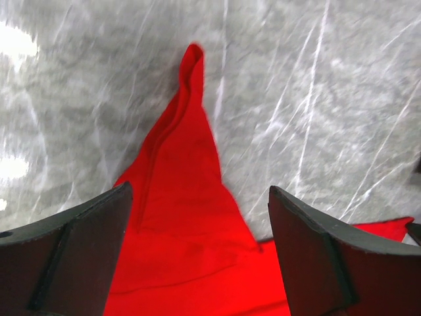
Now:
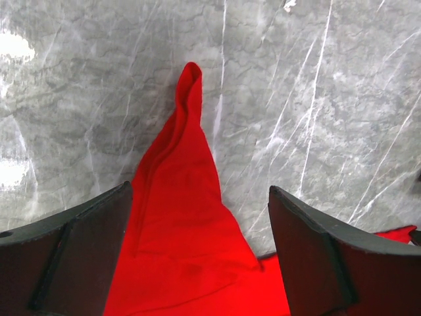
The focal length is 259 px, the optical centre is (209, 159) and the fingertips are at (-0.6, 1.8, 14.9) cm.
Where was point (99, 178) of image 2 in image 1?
[105, 155]
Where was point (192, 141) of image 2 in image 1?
[194, 121]
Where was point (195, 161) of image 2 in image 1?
[196, 141]
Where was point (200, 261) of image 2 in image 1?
[201, 240]
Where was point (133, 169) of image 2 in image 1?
[137, 147]
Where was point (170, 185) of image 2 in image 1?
[173, 163]
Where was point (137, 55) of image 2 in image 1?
[142, 35]
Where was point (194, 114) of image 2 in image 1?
[196, 95]
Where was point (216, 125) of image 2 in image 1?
[217, 107]
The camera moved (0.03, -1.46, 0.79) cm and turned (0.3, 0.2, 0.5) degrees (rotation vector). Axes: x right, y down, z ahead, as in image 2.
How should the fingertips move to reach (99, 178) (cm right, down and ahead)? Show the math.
Same point in image 1: (105, 155)
Lens distortion: small
Without the rotation = (105, 155) rotated by (-0.3, -0.2, -0.5) degrees = (104, 157)
Disparity in y = 157 − 178 = -21 px
Pixels from centre = 157 − 159 = -2 px
Depth = (focal length × move down − pixels from centre × move ahead) ÷ disparity = (259 × (-1.46) − (-2) × 0.79) ÷ (-21) = (-378.14 − (-1.58)) ÷ (-21) = -376.56 ÷ (-21) = 17.9 cm
Right of the camera = (x − centre x) × depth ÷ focal length = (99 − 209) × 17.9 ÷ 259 = -7.6 cm
Down from the camera = (y − centre y) × depth ÷ focal length = (178 − 159) × 17.9 ÷ 259 = 1.3 cm
Offset = (right, down, depth) − fingertips = (-7.6, 1.3, 17.9) − (-0.6, 1.8, 14.9) = (-7.0, -0.5, 3.0) cm
Between the fingers? no
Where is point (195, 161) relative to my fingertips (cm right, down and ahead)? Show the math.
Same point in image 1: (196, 141)
Lens distortion: small
Without the rotation = (196, 141) rotated by (-0.3, -0.2, -0.5) degrees = (195, 142)
Disparity in y = 142 − 161 = -19 px
Pixels from centre = 142 − 159 = -17 px
Depth = (focal length × move down − pixels from centre × move ahead) ÷ disparity = (259 × (-1.46) − (-17) × 0.79) ÷ (-19) = (-378.14 − (-13.43)) ÷ (-19) = -364.71 ÷ (-19) = 19.2 cm
Right of the camera = (x − centre x) × depth ÷ focal length = (195 − 209) × 19.2 ÷ 259 = -1.0 cm
Down from the camera = (y − centre y) × depth ÷ focal length = (161 − 159) × 19.2 ÷ 259 = 0.1 cm
Offset = (right, down, depth) − fingertips = (-1.0, 0.1, 19.2) − (-0.6, 1.8, 14.9) = (-0.4, -1.7, 4.3) cm
Between the fingers? no
